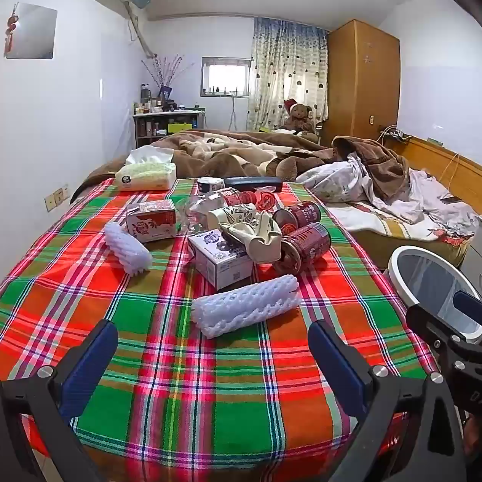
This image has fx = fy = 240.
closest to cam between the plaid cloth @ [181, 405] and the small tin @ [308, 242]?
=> the plaid cloth
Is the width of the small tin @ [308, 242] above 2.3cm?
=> yes
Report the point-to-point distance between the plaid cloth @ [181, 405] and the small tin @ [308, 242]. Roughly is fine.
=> 23cm
